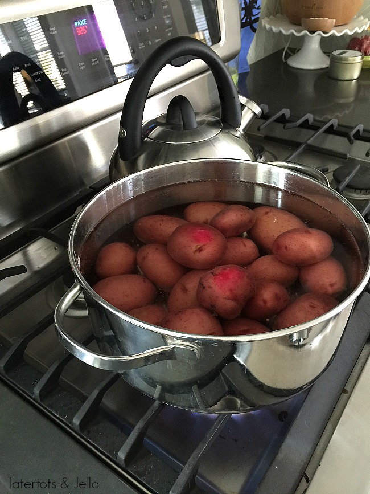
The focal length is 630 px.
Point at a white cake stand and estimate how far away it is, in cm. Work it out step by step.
Position in the image: (312, 39)
Endpoints: (267, 29), (366, 28)
Apparent span = sqrt((366 - 267)^2 + (29 - 28)^2) = 99 px
Actual span: about 23.5 cm
Distance = focal length * actual span / apparent span = 630 * 23.5 / 99 = 149.5 cm
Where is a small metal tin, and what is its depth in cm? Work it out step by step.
Position in the image: (345, 64)
Endpoints: (328, 73), (363, 56)
Apparent span = sqrt((363 - 328)^2 + (73 - 56)^2) = 39 px
Actual span: about 8.9 cm
Distance = focal length * actual span / apparent span = 630 * 8.9 / 39 = 143.8 cm
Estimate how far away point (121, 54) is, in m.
0.974
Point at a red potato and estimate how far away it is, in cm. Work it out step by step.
Position in the image: (304, 310)
Endpoints: (273, 323), (334, 298)
Apparent span = sqrt((334 - 273)^2 + (323 - 298)^2) = 66 px
Actual span: about 6.6 cm
Distance = focal length * actual span / apparent span = 630 * 6.6 / 66 = 63.0 cm
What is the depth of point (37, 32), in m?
0.854
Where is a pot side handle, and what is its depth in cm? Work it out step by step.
Position in the image: (115, 360)
Endpoints: (55, 325), (195, 359)
Apparent span = sqrt((195 - 55)^2 + (359 - 325)^2) = 144 px
Actual span: about 13.4 cm
Distance = focal length * actual span / apparent span = 630 * 13.4 / 144 = 58.6 cm
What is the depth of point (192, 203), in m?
0.786
